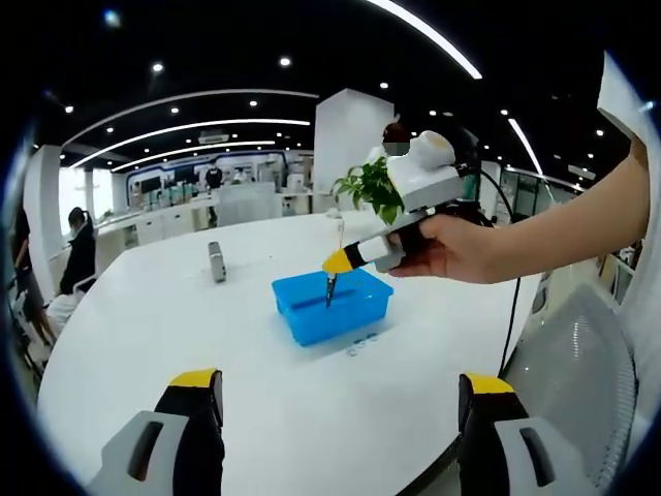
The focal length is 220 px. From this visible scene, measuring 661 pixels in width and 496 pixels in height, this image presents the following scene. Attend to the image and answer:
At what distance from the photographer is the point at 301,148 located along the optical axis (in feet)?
15.125

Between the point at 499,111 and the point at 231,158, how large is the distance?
5.591 m

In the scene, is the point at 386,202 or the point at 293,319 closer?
the point at 293,319

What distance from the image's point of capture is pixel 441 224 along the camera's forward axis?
0.624ft

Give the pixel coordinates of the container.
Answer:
(331, 303)

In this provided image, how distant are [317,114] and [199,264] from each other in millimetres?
3559

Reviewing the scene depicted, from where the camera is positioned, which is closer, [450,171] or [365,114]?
[450,171]

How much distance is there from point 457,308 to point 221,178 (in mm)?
5056

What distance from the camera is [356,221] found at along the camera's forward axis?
105.3cm

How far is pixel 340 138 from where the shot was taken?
9.122ft

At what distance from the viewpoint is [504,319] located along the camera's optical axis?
1.109ft

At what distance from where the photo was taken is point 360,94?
8.206 ft

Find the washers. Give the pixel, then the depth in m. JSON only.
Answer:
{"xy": [362, 343], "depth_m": 0.303}

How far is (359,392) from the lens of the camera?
0.224 metres

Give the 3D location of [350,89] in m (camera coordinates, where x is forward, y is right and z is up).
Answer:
(2.384, 0.123, 2.552)

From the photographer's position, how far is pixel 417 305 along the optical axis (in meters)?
0.396

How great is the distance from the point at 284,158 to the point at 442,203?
17.148 ft

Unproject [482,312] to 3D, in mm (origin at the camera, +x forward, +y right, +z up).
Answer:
(365, 282, -92)

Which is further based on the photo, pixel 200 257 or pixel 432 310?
pixel 200 257
